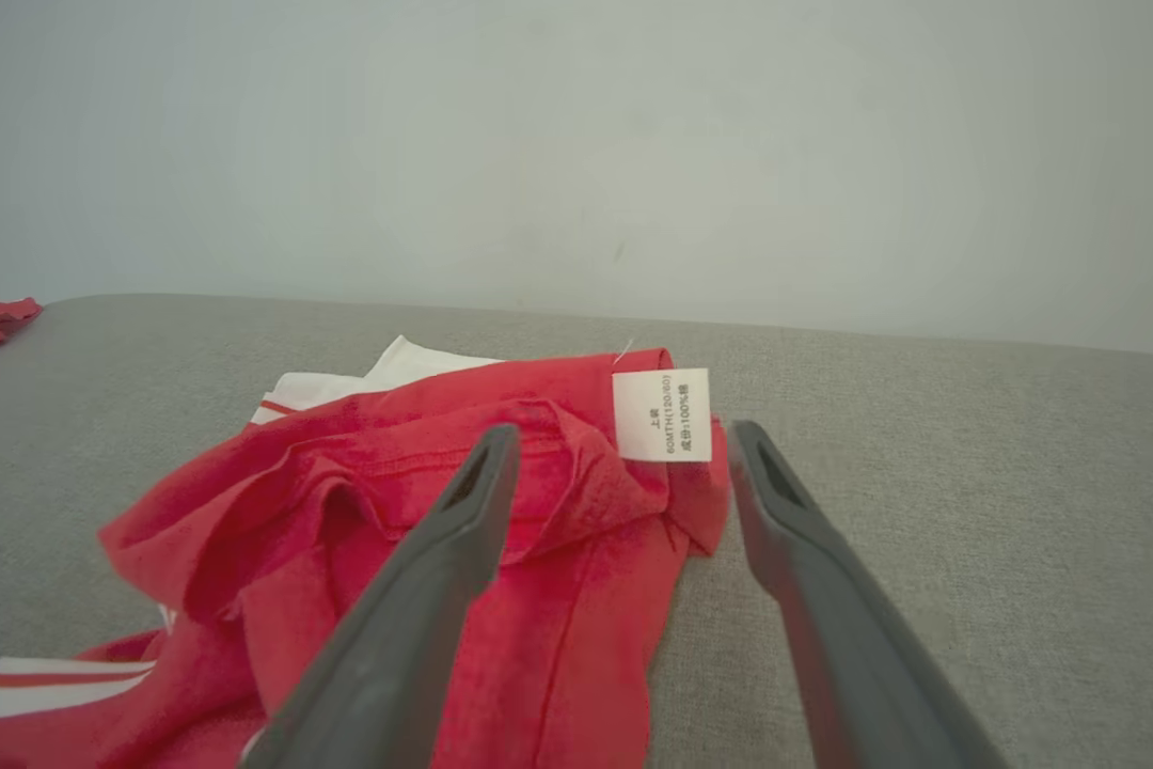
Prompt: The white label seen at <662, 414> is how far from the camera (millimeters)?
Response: The depth is 159 mm.

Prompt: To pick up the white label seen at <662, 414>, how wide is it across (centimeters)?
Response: About 3.1 cm across.

